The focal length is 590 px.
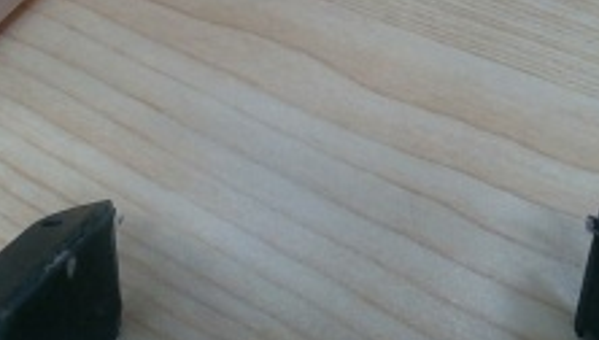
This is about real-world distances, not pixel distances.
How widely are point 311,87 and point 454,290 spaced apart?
63 millimetres

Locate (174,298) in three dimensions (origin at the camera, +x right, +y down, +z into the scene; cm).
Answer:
(-2.9, 3.0, 13.4)

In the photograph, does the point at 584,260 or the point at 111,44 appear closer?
the point at 584,260

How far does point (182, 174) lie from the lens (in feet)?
0.481

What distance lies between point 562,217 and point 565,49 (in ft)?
0.160

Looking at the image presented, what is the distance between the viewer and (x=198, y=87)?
15.7cm

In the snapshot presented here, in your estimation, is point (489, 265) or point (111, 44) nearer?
point (489, 265)

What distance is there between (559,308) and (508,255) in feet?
0.053

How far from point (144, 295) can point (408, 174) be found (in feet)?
0.229

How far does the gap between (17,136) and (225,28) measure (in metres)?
0.062

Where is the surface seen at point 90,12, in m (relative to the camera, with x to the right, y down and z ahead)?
(-0.059, -0.044, 0.168)

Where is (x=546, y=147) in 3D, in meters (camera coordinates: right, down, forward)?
(0.061, -0.006, 0.147)

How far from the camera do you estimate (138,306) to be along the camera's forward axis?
0.134 meters

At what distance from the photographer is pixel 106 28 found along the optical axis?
0.544 ft

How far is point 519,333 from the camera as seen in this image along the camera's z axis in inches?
5.06

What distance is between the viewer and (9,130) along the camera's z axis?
0.153 metres

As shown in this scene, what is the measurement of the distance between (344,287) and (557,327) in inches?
1.89

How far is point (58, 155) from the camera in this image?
5.90 inches

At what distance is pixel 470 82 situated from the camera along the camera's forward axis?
15.6 centimetres

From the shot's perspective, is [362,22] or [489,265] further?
[362,22]

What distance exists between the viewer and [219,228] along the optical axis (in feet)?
0.461
